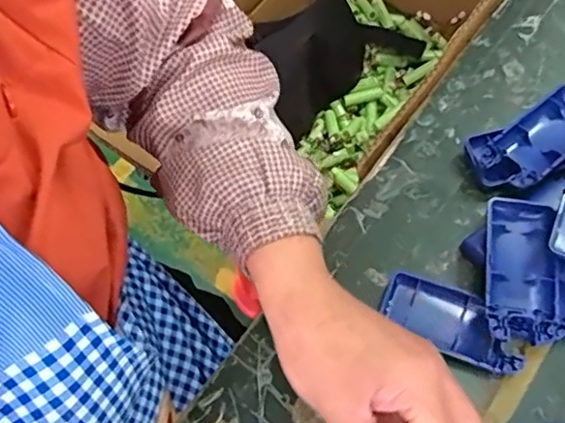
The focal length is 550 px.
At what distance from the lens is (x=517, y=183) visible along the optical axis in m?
0.367

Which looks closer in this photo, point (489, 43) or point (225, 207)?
point (225, 207)

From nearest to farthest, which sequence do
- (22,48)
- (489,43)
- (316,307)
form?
1. (22,48)
2. (316,307)
3. (489,43)

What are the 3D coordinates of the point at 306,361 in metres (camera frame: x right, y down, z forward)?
(0.012, 0.071, 0.255)

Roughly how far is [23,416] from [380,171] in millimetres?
285

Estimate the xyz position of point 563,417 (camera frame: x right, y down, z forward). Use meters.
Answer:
(0.170, 0.125, 0.316)

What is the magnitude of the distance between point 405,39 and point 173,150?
0.492 meters

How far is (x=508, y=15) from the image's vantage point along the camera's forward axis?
47.3cm

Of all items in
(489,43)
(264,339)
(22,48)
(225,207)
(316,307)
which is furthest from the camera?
(489,43)

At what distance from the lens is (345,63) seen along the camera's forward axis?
0.716 metres

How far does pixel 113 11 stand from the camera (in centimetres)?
27.7

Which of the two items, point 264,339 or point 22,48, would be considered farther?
point 264,339

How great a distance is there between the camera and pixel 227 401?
0.348 m

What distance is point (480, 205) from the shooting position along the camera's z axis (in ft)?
1.289

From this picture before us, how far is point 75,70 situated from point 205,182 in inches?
3.44

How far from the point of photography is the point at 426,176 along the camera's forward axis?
408 mm

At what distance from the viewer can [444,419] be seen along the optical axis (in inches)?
9.88

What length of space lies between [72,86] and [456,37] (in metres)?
0.343

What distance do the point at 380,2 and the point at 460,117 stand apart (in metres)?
0.393

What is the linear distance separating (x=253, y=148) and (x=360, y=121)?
0.421 metres

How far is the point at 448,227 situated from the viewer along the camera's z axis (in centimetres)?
38.8

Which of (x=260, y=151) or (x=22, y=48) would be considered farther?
(x=260, y=151)

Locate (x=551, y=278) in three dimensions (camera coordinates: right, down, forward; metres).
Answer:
(0.169, 0.042, 0.335)
